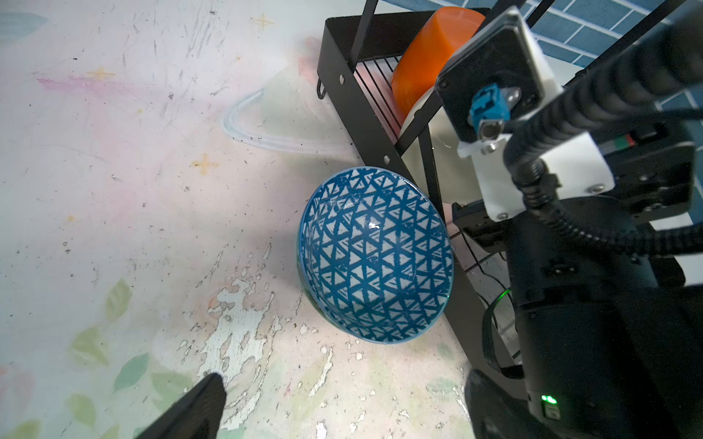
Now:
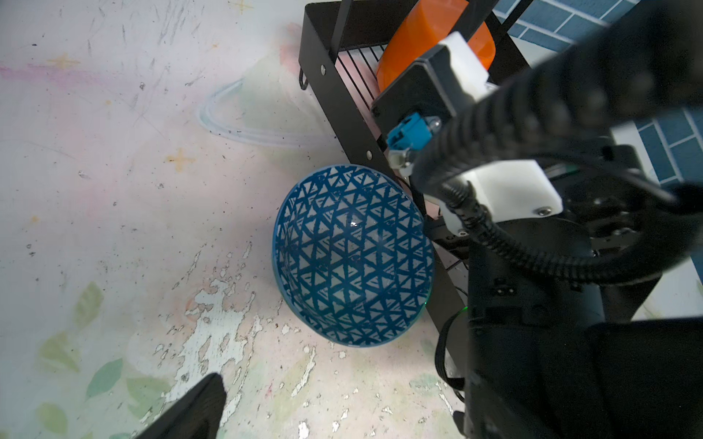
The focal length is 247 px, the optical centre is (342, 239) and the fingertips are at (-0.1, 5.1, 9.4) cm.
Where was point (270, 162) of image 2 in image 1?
[289, 168]
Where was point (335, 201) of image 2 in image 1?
[355, 203]
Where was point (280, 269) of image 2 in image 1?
[306, 266]
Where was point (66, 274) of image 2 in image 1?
[98, 270]
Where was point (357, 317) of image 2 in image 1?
[376, 316]
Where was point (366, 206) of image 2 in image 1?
[385, 209]
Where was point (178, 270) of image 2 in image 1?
[202, 269]
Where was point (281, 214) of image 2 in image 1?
[306, 213]
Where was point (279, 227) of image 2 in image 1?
[305, 225]
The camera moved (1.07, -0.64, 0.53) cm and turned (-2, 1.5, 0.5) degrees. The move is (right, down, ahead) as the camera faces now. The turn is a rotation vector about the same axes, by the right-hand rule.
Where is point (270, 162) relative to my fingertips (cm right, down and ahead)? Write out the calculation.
Match in image 1: (289, 168)
Lens distortion: small
Without the rotation = (289, 168) rotated by (2, -1.5, -0.5) degrees = (281, 159)
Shift in x = 281 - 270 = 11 px
Pixels from centre = 281 - 342 = -61 px
Depth = (focal length * move right - pixels from centre * move ahead) / shift = (247 * 1.07 - (-61) * 0.53) / 11 = (264.29 - (-32.33)) / 11 = 296.62 / 11 = 27.0 cm
Right of the camera: about -7.8 cm
Down from the camera: about -7.8 cm
From the fingertips = (right, down, depth) - fingertips = (-7.8, -7.8, 27.0) - (-0.1, 5.1, 9.4) = (-7.7, -12.9, 17.6) cm
Between the fingers? no
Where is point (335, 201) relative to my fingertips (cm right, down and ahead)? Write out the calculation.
Match in image 1: (355, 203)
Lens distortion: small
Without the rotation = (355, 203) rotated by (2, -1.5, -0.5) degrees = (348, 194)
Shift in x = 348 - 335 = 13 px
Pixels from centre = 348 - 342 = 6 px
Depth = (focal length * move right - pixels from centre * move ahead) / shift = (247 * 1.07 - 6 * 0.53) / 13 = (264.29 - 3.18) / 13 = 261.11 / 13 = 20.1 cm
Right of the camera: about -0.5 cm
Down from the camera: about -2.9 cm
From the fingertips = (right, down, depth) - fingertips = (-0.5, -2.9, 20.1) - (-0.1, 5.1, 9.4) = (-0.4, -8.0, 10.7) cm
Between the fingers? no
